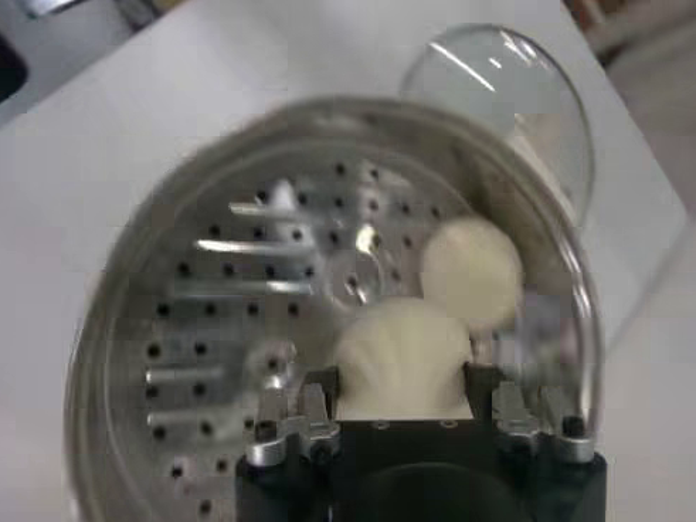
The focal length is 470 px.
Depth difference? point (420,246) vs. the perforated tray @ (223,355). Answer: 1.9 inches
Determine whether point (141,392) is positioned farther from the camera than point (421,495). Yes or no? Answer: Yes
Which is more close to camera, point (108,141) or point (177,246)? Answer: Point (177,246)
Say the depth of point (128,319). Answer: 10.2 inches
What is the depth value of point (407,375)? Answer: 8.6 inches
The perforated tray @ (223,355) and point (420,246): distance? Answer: 5.9 inches
